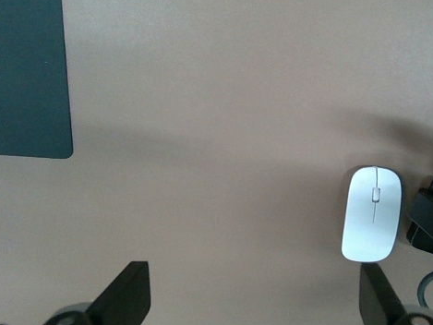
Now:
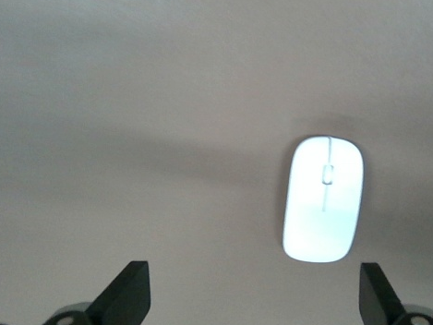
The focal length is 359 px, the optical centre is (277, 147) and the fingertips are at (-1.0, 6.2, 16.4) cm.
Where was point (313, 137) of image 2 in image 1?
[364, 167]
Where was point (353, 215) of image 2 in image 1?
[394, 226]
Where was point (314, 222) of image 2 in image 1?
[365, 230]
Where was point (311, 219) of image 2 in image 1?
[364, 228]
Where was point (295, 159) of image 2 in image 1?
[352, 183]
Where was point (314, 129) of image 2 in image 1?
[365, 161]
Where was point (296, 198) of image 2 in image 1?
[353, 213]
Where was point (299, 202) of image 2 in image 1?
[355, 215]
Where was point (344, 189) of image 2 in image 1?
[388, 206]
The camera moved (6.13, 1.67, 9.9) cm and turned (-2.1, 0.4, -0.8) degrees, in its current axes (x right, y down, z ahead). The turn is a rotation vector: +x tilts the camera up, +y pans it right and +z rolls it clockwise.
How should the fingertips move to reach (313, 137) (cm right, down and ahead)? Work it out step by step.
In image 1: (364, 167)
Lens distortion: small
With the camera's turn undone = (364, 167) rotated by (2.1, -0.4, 0.8) degrees = (361, 155)
Disparity in x = 361 - 313 = 48 px
Pixels from centre = 361 - 277 = 84 px
Depth = (focal length · move right - pixels from centre · move ahead) / disparity = (359 · 6.13 - 84 · 9.9) / 48 = (2200.67 - 831.6) / 48 = 1369.07 / 48 = 28.5 cm
Right of the camera = (x - centre x) · depth / focal length = (313 - 277) · 28.5 / 359 = 2.9 cm
Down from the camera = (y - centre y) · depth / focal length = (137 - 147) · 28.5 / 359 = -0.8 cm
From the fingertips = (right, down, depth) - fingertips = (2.9, -0.8, 28.5) - (-1.0, 6.2, 16.4) = (3.9, -7.0, 12.1) cm
Would the fingertips close on that exact spot? no
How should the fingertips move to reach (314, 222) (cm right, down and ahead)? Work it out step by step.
In image 1: (365, 230)
Lens distortion: small
With the camera's turn undone = (365, 230) rotated by (2.1, -0.4, 0.8) degrees = (361, 217)
Disparity in x = 361 - 314 = 47 px
Pixels from centre = 361 - 277 = 84 px
Depth = (focal length · move right - pixels from centre · move ahead) / disparity = (359 · 6.13 - 84 · 9.9) / 47 = (2200.67 - 831.6) / 47 = 1369.07 / 47 = 29.1 cm
Right of the camera = (x - centre x) · depth / focal length = (314 - 277) · 29.1 / 359 = 3.0 cm
Down from the camera = (y - centre y) · depth / focal length = (222 - 147) · 29.1 / 359 = 6.1 cm
From the fingertips = (right, down, depth) - fingertips = (3.0, 6.1, 29.1) - (-1.0, 6.2, 16.4) = (4.0, -0.1, 12.7) cm
Would the fingertips close on that exact spot? no
